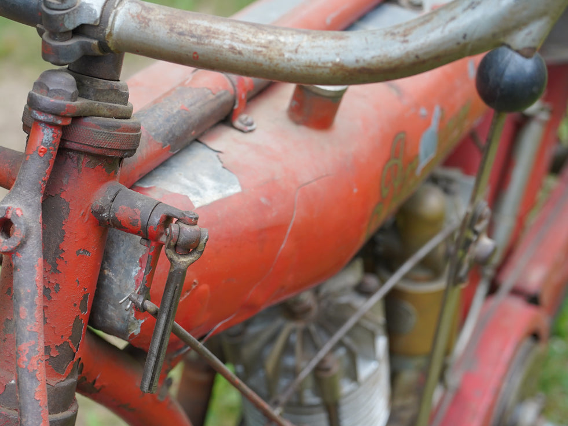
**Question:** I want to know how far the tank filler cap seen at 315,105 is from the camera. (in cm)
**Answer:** 90.0 cm

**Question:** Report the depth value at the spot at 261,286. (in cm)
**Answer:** 88.1 cm

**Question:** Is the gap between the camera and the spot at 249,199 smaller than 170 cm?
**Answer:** yep

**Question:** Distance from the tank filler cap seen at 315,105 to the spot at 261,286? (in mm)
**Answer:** 138 mm

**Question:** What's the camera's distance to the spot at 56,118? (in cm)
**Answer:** 70.4 cm

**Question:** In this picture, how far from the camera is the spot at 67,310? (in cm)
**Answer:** 75.6 cm

